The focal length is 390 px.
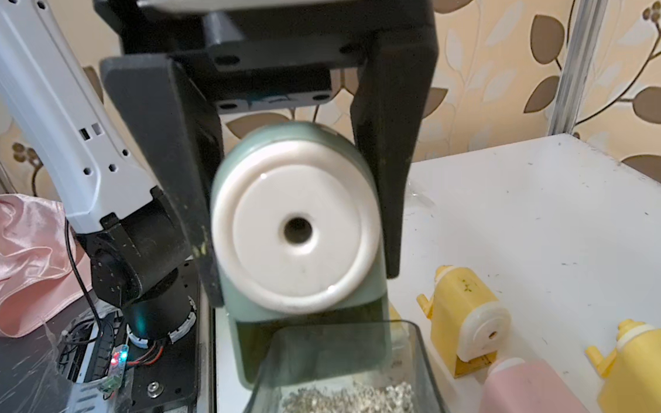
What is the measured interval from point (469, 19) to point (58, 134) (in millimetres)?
630

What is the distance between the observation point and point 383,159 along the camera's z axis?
127 millimetres

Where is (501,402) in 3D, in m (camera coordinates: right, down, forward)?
(0.122, 0.130, 0.266)

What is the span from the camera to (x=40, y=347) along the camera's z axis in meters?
0.435

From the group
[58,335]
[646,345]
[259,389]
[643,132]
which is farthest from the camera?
[643,132]

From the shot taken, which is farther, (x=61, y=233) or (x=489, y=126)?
(x=489, y=126)

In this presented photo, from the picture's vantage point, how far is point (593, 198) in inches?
23.03

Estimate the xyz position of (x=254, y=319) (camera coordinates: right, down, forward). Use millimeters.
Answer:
(-23, 33, 122)

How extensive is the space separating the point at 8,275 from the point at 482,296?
1.825ft

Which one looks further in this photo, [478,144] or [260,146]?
[478,144]

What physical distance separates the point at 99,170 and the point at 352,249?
29.4cm

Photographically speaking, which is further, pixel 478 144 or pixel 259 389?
pixel 478 144

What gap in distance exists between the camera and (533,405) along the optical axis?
0.845 feet

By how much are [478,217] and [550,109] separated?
37.8cm

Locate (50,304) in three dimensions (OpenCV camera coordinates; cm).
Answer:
(-33.1, 11.0, 47.3)

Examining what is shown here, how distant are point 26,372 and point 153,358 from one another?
14.1 centimetres

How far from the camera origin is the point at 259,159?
0.346ft

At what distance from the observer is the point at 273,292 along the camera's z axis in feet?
0.366

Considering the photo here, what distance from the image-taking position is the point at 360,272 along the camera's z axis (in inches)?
4.36

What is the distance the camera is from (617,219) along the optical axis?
21.13 inches

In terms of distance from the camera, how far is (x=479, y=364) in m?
0.363

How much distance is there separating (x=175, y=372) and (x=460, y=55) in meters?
0.644

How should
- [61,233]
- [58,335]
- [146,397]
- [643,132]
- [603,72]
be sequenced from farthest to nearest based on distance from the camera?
[603,72], [643,132], [61,233], [58,335], [146,397]
